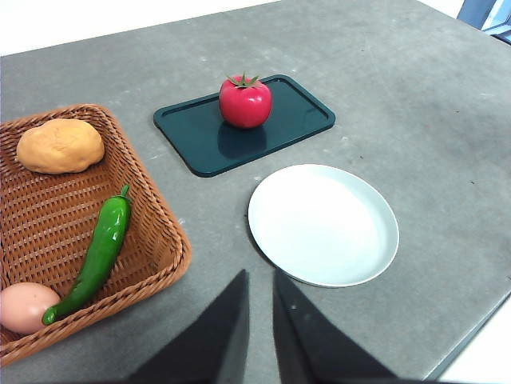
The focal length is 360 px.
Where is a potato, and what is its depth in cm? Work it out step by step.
Pixel: (60, 146)
Endpoints: (60, 118), (60, 174)
Size in pixels = 174 - 118 = 56 px
Physical size ≈ 6.6 cm
Distance = focal length × physical size / size in pixels = 360 × 6.6 / 56 = 42.4 cm
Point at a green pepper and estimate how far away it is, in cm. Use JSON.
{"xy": [100, 252], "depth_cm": 36.7}
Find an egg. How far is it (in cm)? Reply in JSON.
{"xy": [24, 306], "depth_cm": 31.5}
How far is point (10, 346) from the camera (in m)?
0.279
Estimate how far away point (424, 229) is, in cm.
48.0
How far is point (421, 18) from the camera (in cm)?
94.6
